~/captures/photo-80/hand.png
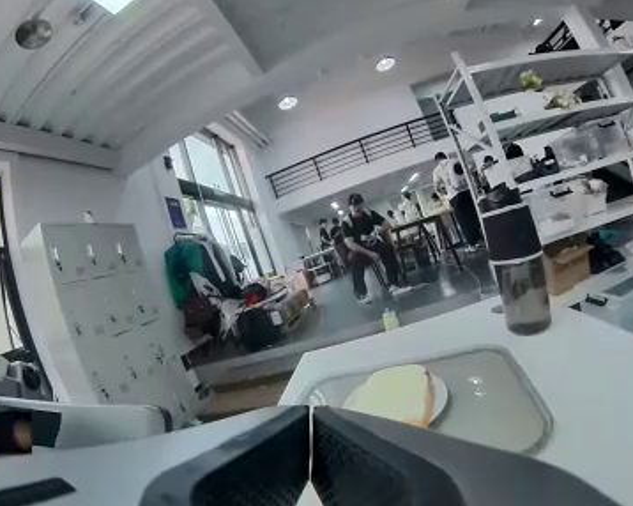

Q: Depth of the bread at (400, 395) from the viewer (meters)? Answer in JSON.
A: {"answer_m": 0.31}
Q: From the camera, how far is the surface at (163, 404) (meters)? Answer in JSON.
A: {"answer_m": 1.75}
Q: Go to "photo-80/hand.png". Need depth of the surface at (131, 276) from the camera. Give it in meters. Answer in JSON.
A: {"answer_m": 1.95}
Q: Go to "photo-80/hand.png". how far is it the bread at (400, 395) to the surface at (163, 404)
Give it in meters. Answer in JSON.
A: {"answer_m": 2.19}
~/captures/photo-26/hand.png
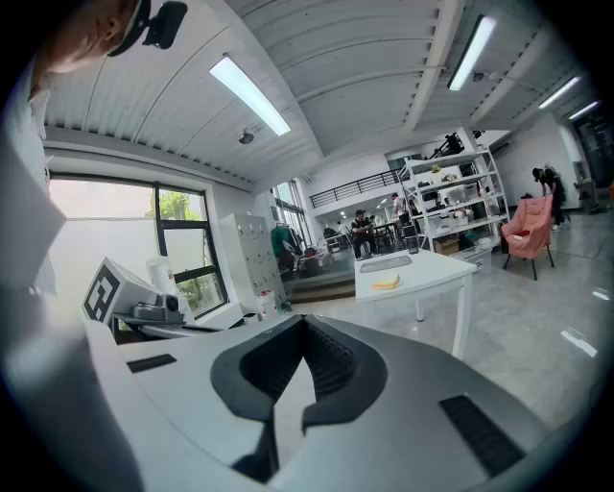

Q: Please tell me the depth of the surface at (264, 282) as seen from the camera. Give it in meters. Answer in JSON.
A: {"answer_m": 2.47}
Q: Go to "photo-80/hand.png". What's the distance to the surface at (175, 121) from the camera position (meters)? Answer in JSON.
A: {"answer_m": 2.36}
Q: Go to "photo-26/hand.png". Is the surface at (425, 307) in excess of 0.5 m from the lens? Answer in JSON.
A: {"answer": true}
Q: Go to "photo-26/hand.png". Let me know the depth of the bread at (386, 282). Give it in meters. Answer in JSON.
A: {"answer_m": 0.61}
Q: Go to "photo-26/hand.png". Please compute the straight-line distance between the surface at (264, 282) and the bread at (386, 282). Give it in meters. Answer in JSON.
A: {"answer_m": 2.21}
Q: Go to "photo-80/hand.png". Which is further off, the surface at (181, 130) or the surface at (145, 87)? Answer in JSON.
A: {"answer": "surface at (181, 130)"}
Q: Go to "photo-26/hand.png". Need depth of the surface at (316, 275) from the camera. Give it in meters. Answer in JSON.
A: {"answer_m": 3.31}
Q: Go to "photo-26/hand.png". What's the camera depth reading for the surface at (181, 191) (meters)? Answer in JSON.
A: {"answer_m": 2.03}
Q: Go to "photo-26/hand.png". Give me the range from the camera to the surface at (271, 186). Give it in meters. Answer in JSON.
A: {"answer_m": 3.29}
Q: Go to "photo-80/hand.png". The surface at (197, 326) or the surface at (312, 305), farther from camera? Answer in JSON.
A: {"answer": "surface at (312, 305)"}
